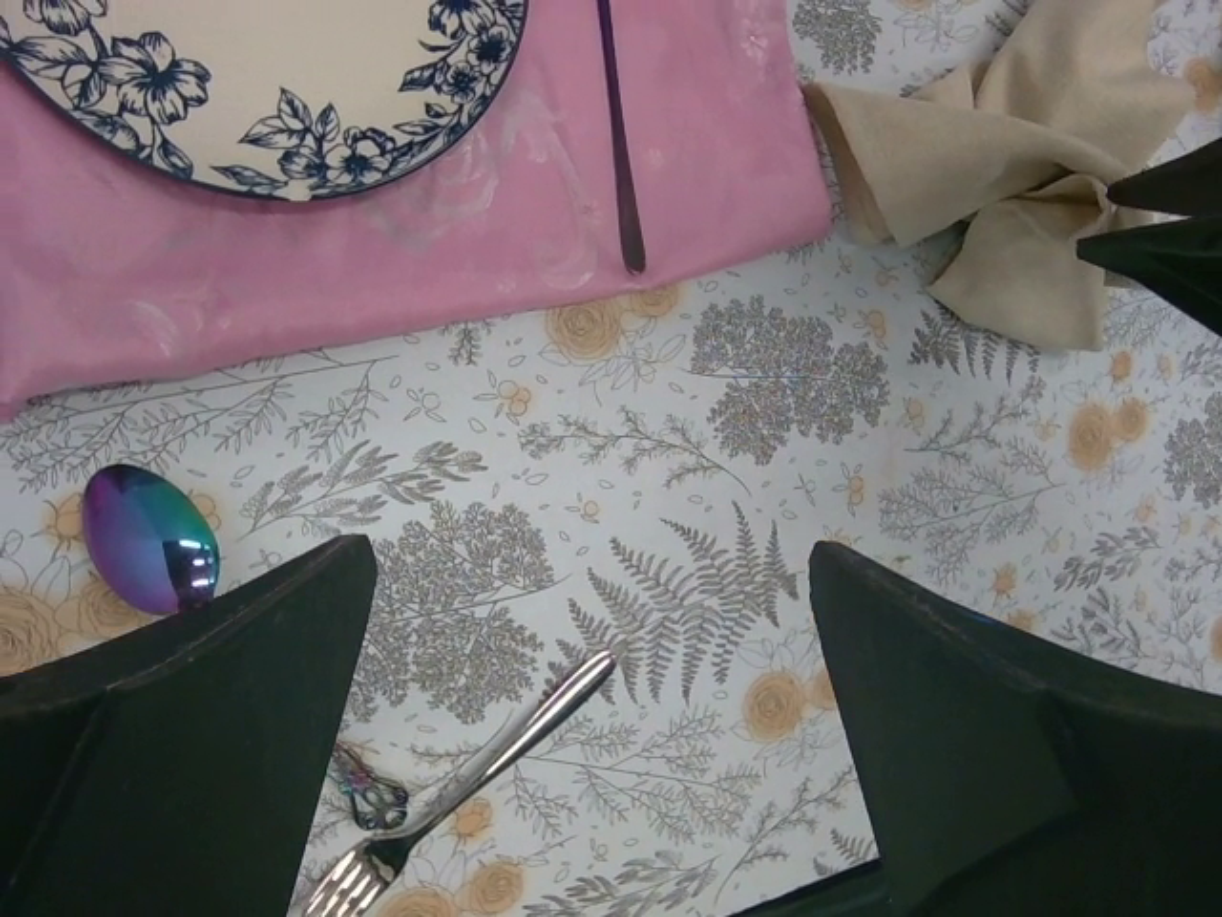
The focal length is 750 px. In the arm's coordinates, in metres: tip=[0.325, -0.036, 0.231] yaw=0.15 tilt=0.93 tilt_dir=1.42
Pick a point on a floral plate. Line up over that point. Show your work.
Floral plate: at (298, 100)
Going straight down, the gripper lands at: (425, 500)
Gap right in the image ~ -0.055 m
Gap up in the image ~ 0.168 m
Image right, in the arm's axes = (cos(yaw), sin(yaw)) = (cos(0.15), sin(0.15)) = (0.989, 0.149)
Image up, in the arm's axes = (-sin(yaw), cos(yaw)) = (-0.149, 0.989)
Move = gap right * image right + gap up * image up = -0.055 * (0.989, 0.149) + 0.168 * (-0.149, 0.989) = (-0.079, 0.158) m
Goal = tip + move = (0.325, -0.036) + (-0.079, 0.158) = (0.246, 0.122) m
Distance to move = sqrt((-0.079)**2 + 0.158**2) = 0.177 m
Lined up already (within 0.02 m)? 0.177 >= 0.02, so no
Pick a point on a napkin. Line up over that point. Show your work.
Napkin: at (1012, 144)
Going straight down, the gripper lands at: (425, 500)
Gap right in the image ~ 0.256 m
Gap up in the image ~ 0.169 m
Image right, in the arm's axes = (cos(yaw), sin(yaw)) = (cos(0.15), sin(0.15)) = (0.989, 0.149)
Image up, in the arm's axes = (-sin(yaw), cos(yaw)) = (-0.149, 0.989)
Move = gap right * image right + gap up * image up = 0.256 * (0.989, 0.149) + 0.169 * (-0.149, 0.989) = (0.228, 0.205) m
Goal = tip + move = (0.325, -0.036) + (0.228, 0.205) = (0.553, 0.169) m
Distance to move = sqrt(0.228**2 + 0.205**2) = 0.307 m
Lined up already (within 0.02 m)? 0.307 >= 0.02, so no
